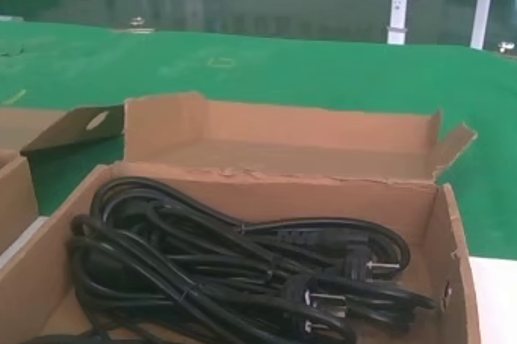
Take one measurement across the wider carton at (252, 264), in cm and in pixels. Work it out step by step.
True span ≈ 24.9 cm
Edges: (29, 241), (472, 287)
Apparent span = √((472 - 29)² + (287 - 241)²) = 445 px
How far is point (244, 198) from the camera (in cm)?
43.4
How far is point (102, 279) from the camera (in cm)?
35.9
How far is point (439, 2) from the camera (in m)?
3.94
